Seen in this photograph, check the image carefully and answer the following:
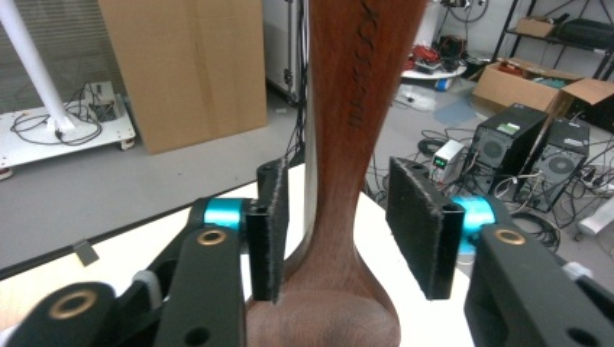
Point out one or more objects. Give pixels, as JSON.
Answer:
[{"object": "wooden utensil", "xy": [351, 145]}]

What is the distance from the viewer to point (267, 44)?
218.8cm

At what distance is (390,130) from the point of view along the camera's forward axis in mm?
2096

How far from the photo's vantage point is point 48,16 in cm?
173.7

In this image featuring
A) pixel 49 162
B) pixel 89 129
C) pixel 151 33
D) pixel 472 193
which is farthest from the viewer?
pixel 89 129

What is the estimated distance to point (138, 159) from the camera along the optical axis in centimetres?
171.7

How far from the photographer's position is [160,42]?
150.0 cm

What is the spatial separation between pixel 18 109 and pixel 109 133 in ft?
2.483

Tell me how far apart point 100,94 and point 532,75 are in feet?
9.457

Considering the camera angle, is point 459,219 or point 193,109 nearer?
point 459,219

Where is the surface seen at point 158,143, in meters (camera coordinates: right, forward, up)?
(-0.831, 1.758, 0.163)

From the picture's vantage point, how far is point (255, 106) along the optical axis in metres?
1.955

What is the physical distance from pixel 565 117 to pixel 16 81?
11.535 feet

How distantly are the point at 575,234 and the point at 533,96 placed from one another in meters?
1.055

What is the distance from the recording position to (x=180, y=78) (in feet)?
5.376

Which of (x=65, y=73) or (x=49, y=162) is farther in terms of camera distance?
(x=65, y=73)

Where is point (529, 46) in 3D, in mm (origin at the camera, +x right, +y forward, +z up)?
(1846, 2593, 1047)

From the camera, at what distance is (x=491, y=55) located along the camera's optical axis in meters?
2.749
